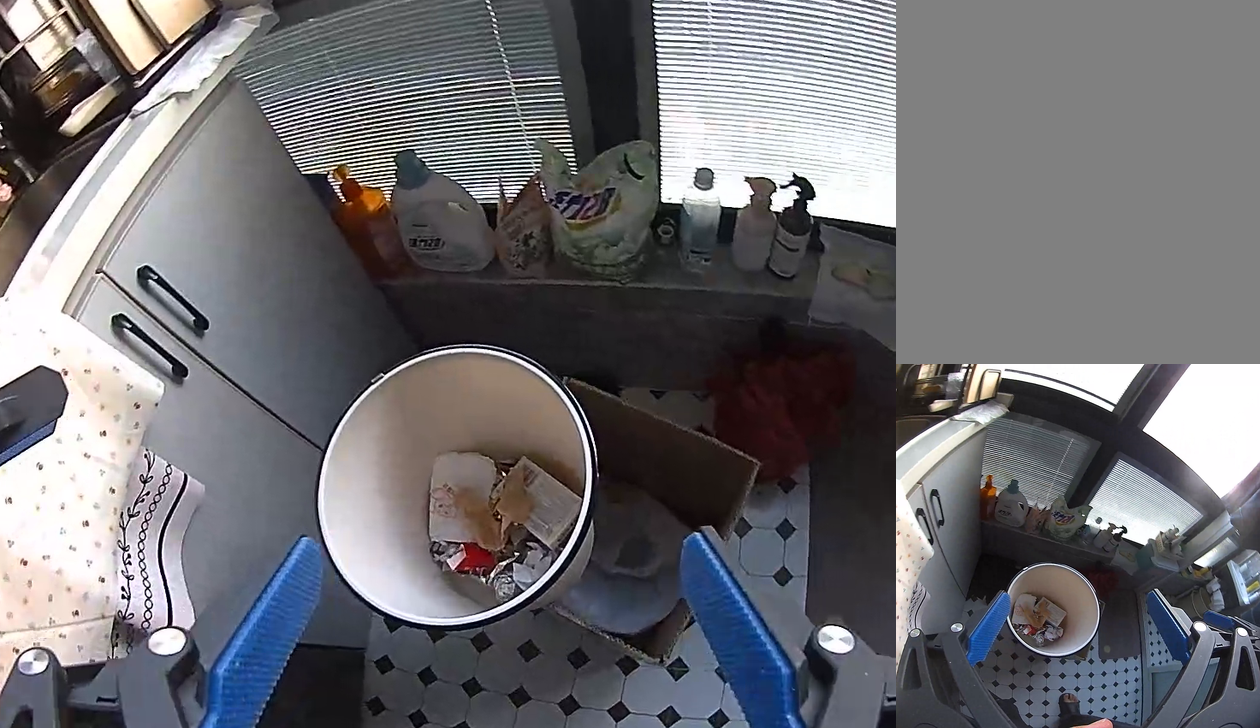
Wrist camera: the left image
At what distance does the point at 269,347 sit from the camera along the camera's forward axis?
725 mm

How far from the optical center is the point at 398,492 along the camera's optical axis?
559 mm

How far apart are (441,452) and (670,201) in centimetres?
54.2

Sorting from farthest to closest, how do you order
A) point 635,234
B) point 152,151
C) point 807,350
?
point 807,350 → point 635,234 → point 152,151

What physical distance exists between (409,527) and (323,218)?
513mm

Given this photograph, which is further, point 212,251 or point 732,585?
point 212,251

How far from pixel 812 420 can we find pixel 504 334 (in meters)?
0.636

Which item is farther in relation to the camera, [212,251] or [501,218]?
[501,218]

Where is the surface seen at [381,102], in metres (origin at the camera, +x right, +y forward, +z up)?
(-0.116, 0.781, 0.427)

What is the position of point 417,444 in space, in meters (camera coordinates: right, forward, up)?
(-0.034, 0.565, -0.087)

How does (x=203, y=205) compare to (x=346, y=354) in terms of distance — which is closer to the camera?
(x=203, y=205)

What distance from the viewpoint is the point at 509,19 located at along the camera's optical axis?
607mm

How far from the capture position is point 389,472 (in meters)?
0.541

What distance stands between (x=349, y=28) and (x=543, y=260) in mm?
503

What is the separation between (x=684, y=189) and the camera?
71.0cm

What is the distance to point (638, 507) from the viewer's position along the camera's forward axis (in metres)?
0.856

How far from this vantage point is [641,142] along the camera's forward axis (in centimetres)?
66.2

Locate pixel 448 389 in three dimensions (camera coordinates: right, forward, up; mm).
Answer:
(0, 514, -25)

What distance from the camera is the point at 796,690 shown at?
0.172ft

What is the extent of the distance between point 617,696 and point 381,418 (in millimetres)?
773

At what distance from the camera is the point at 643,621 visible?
0.773 meters

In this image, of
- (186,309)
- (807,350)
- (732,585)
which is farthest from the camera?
(807,350)

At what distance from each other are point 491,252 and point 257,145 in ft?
1.442
